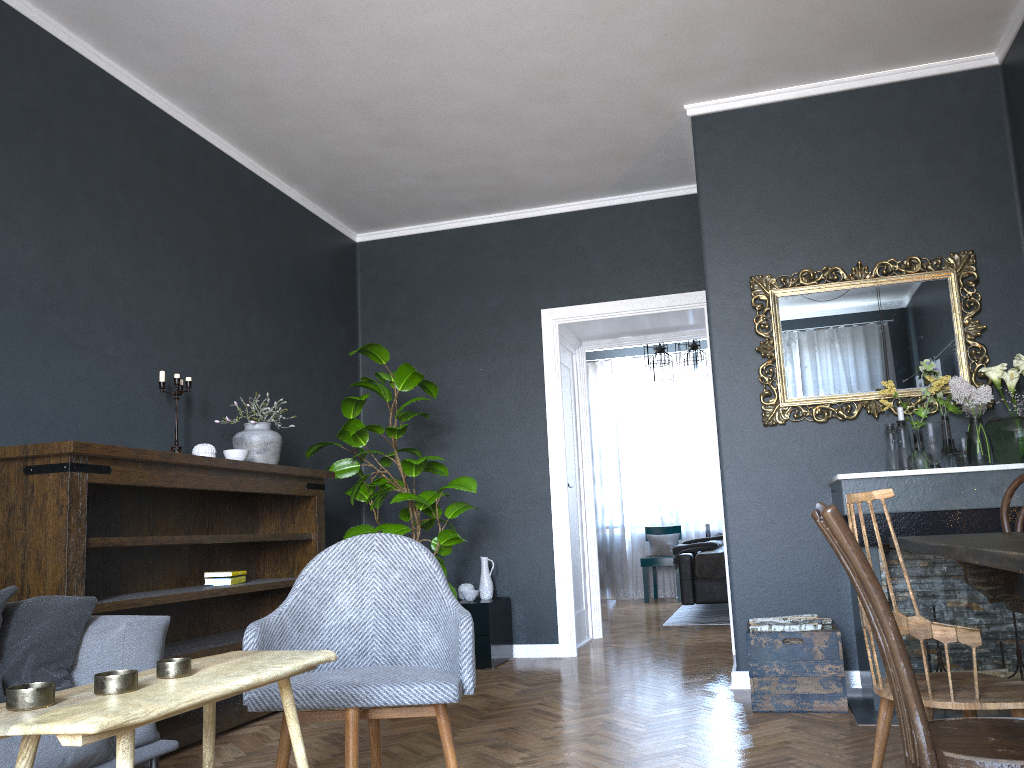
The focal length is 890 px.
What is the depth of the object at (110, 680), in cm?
157.3
